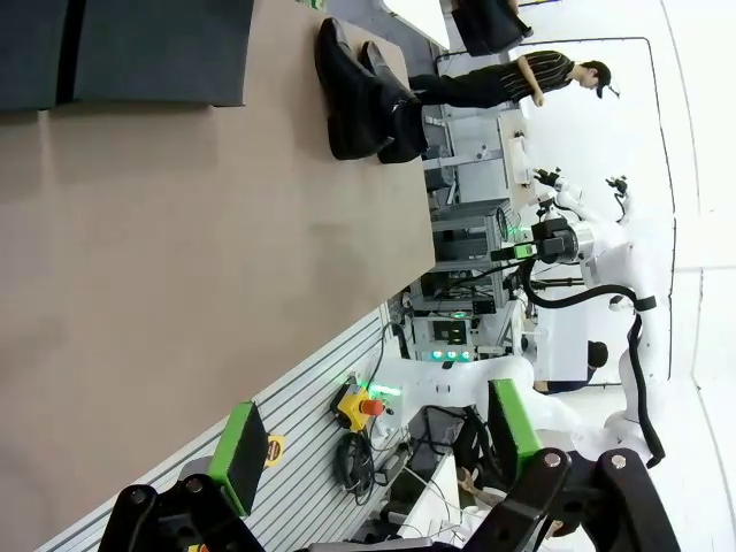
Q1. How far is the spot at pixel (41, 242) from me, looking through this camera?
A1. approximately 29.7 centimeters

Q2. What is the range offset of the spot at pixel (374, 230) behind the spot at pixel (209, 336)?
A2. approximately 35.7 centimeters

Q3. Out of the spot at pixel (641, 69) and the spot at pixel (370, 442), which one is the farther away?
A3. the spot at pixel (641, 69)

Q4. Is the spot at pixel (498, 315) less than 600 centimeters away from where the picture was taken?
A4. yes

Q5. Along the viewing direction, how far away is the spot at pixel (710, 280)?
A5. approximately 294.1 centimeters

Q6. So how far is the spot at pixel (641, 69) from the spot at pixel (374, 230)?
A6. approximately 353.7 centimeters

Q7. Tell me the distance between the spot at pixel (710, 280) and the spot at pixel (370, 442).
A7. approximately 372.8 centimeters

